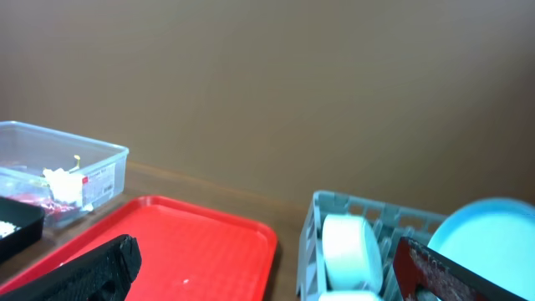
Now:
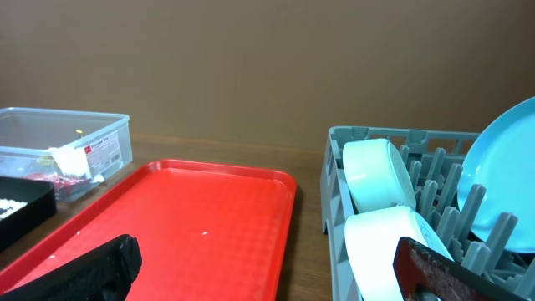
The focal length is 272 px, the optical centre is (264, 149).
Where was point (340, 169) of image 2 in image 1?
[319, 239]
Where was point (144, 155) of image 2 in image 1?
[135, 187]
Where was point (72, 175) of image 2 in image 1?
[64, 202]
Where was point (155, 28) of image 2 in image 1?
[168, 71]
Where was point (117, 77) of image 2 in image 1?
[122, 107]
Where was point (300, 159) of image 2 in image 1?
[283, 212]
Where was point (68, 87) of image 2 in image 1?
[72, 107]
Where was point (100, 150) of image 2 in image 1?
[96, 181]
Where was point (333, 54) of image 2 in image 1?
[326, 123]
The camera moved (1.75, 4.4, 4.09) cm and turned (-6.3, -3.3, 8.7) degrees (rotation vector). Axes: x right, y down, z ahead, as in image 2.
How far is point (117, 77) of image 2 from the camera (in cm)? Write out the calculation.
In image 1: (122, 107)
Lens distortion: small
Corrected for the turn = (122, 107) rotated by (6.3, 3.3, -8.7) degrees = (132, 98)
Shift in y = 98 − 77 = 21 px
Pixels from centre = 98 − 149 = -51 px
Depth = (focal length × move down − pixels from centre × move ahead) / shift = (272 × 4.4 − (-51) × 4.09) / 21 = (1196.8 − (-208.59)) / 21 = 1405.39 / 21 = 66.9 cm
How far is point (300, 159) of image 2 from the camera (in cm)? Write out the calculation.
In image 1: (283, 212)
Lens distortion: small
Corrected for the turn = (283, 212) rotated by (6.3, 3.3, -8.7) degrees = (305, 177)
Shift in y = 177 − 159 = 18 px
Pixels from centre = 177 − 149 = 28 px
Depth = (focal length × move down − pixels from centre × move ahead) / shift = (272 × 4.4 − 28 × 4.09) / 18 = (1196.8 − 114.52) / 18 = 1082.28 / 18 = 60.1 cm
